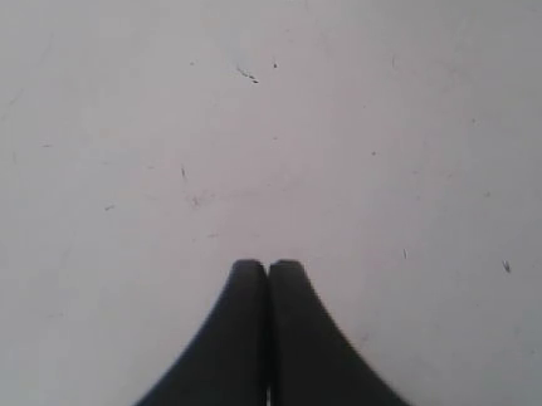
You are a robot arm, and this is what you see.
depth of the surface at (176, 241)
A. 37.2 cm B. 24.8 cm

B

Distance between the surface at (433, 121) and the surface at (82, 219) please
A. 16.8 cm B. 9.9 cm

A

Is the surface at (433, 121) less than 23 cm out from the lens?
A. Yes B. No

B

